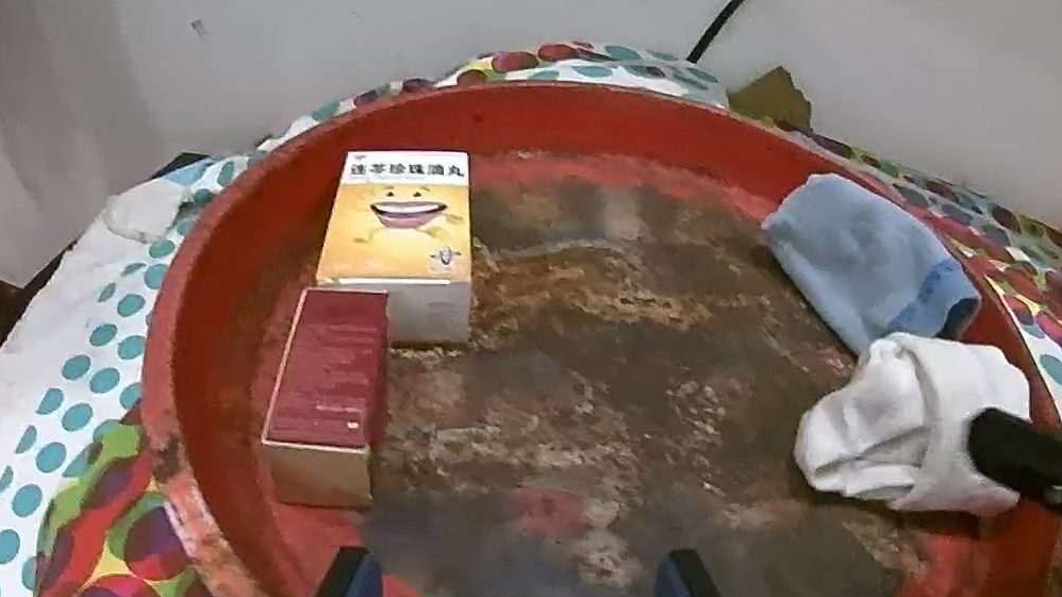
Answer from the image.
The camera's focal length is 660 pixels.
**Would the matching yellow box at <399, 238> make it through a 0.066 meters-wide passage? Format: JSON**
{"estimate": true}

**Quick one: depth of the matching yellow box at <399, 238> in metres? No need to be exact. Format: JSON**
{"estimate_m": 0.22}

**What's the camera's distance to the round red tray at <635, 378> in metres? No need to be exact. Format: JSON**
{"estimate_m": 0.22}

